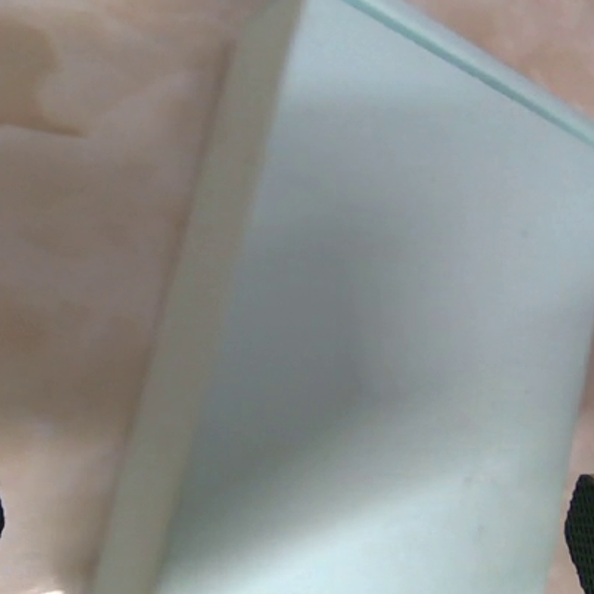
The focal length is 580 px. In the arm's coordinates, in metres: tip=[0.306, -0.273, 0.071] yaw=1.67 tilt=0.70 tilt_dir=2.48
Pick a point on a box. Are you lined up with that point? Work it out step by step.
Box: pixel (392, 342)
Where the gripper would land if lowered straight down: (246, 477)
Gap right in the image ≈ 0.033 m
Gap up in the image ≈ 0.024 m
Image right, in the arm's axes = (cos(yaw), sin(yaw)) = (cos(1.67), sin(1.67)) = (-0.099, 0.995)
Image up, in the arm's axes = (-sin(yaw), cos(yaw)) = (-0.995, -0.099)
Move = gap right · image right + gap up · image up = 0.033 · (-0.099, 0.995) + 0.024 · (-0.995, -0.099) = (-0.027, 0.030) m
Goal = tip + move = (0.306, -0.273) + (-0.027, 0.030) = (0.279, -0.243) m
Length of the move = √((-0.027)² + 0.030²) = 0.040 m
Lined up (within 0.02 m)? 0.040 ≥ 0.02, so no
